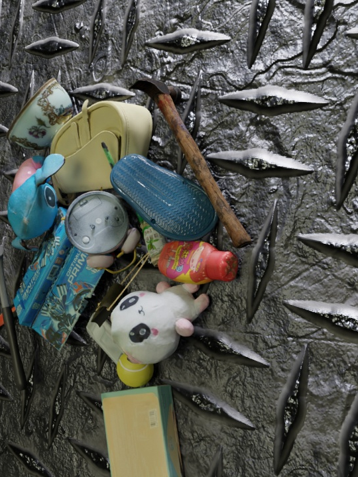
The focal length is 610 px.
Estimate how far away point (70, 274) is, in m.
1.184
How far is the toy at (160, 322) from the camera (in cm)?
103.2
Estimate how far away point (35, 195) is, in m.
1.164
